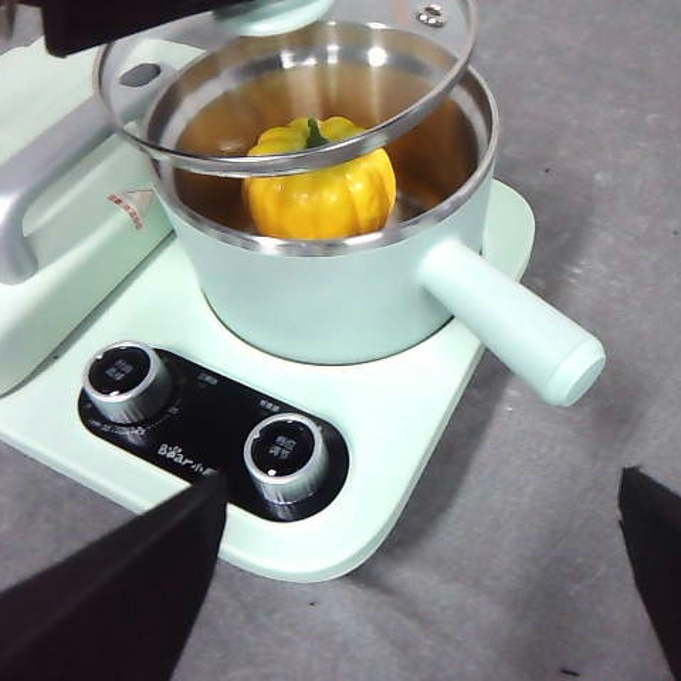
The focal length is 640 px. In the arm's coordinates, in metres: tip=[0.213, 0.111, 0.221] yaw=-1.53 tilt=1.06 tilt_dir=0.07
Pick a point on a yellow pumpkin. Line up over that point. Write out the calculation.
Yellow pumpkin: at (345, 199)
Where the gripper would land: below the picture
Gap right in the picture ≈ -0.044 m
Gap up in the picture ≈ 0.202 m
Picture right, in the arm's axes = (cos(yaw), sin(yaw)) = (cos(-1.53), sin(-1.53)) = (0.041, -0.999)
Picture up, in the arm's axes = (-sin(yaw), cos(yaw)) = (0.999, 0.041)
Move = gap right × picture right + gap up × picture up = -0.044 × (0.041, -0.999) + 0.202 × (0.999, 0.041) = (0.200, 0.052) m
Goal = tip + move = (0.213, 0.111) + (0.200, 0.052) = (0.413, 0.163) m
Distance to move = √(0.200² + 0.052²) = 0.207 m
Lined up before moving (within 0.02 m)? 0.207 ≥ 0.02, so no
